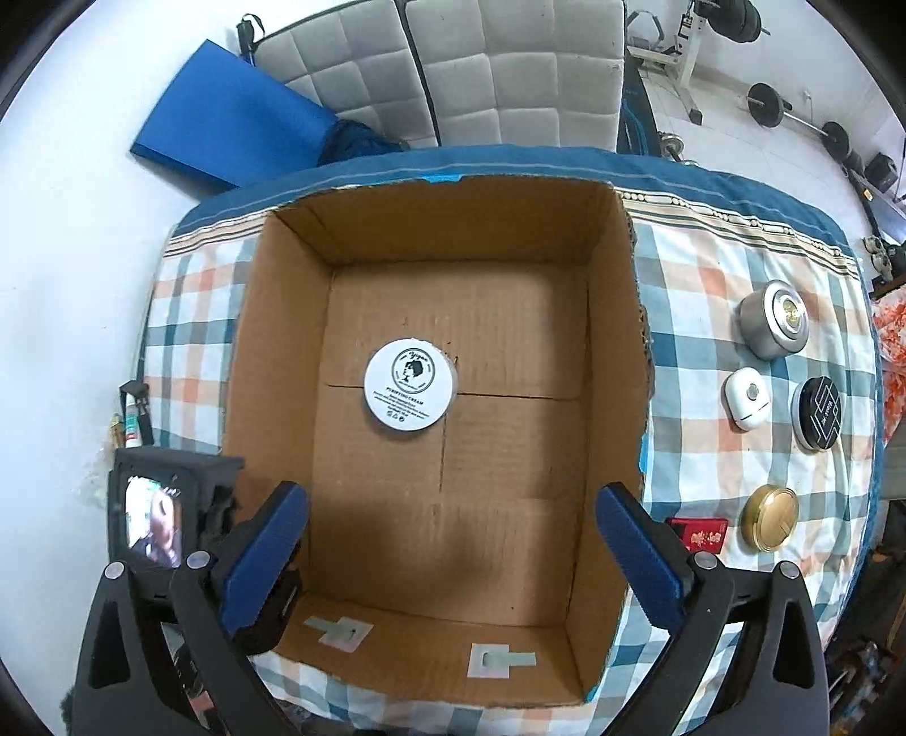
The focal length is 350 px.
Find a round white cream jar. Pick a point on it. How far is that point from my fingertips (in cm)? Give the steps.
Where the fingertips would meet: at (453, 480), depth ≈ 12.9 cm
Round white cream jar: at (410, 390), depth ≈ 25.8 cm
Forward = object depth - fingertip depth = 25.8 - 12.9 = 12.9 cm
Right of the fingertips ≈ -3.1 cm
Down from the fingertips ≈ -3.2 cm
Total distance = √(forward² + right² + down²) = √(12.9² + (-3.1)² + (-3.2)²) = 13.6 cm
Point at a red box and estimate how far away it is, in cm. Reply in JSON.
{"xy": [699, 533], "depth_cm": 22.8}
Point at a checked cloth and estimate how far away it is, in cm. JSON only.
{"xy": [707, 429], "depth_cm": 24.5}
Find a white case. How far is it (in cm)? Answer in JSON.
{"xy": [747, 396], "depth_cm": 23.2}
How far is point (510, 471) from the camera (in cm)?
27.3
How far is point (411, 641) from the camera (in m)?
0.221
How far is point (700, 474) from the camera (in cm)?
24.0
